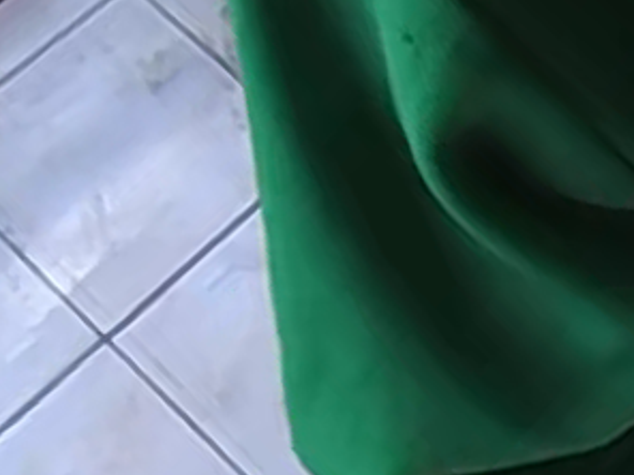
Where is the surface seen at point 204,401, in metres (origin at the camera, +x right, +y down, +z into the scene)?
(-0.115, 0.169, 1.461)

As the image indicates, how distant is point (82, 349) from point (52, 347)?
3.3 centimetres

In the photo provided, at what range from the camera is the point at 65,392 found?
56.81 inches

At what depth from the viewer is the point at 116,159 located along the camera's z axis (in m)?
1.54

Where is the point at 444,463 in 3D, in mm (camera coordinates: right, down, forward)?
(30, 52, 322)

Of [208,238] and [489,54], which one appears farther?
[208,238]

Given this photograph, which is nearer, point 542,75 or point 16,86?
point 542,75

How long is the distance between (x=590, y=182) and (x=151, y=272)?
48.15 inches

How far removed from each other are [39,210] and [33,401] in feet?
0.71

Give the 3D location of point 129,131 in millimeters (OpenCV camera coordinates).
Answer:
(-204, -116, 1550)

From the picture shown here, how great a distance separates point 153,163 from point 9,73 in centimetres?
18.6

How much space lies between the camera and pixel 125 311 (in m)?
1.47

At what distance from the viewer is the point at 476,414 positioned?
31.4 cm

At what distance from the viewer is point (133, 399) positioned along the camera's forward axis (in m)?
1.45

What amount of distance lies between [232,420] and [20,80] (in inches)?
17.34

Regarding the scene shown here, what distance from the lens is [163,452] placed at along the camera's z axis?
1443 millimetres

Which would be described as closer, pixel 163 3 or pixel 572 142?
pixel 572 142

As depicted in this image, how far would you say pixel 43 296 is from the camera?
4.904 ft

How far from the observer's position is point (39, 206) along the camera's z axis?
1537mm

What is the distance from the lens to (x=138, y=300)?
4.803 feet

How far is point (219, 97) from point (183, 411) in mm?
338
